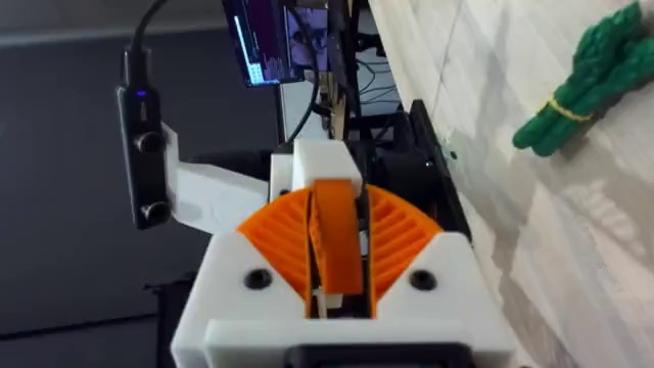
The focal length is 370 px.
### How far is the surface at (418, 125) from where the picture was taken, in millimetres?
Roughly 483 millimetres.

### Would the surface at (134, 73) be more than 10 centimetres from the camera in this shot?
Yes.

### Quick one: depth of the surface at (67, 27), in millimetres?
Roughly 2660 millimetres.

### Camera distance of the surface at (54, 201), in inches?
Roughly 84.8 inches.

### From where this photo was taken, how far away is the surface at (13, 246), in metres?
Roughly 2.034 metres.

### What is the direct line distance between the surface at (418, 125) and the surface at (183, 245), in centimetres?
Roughly 191.2 centimetres.

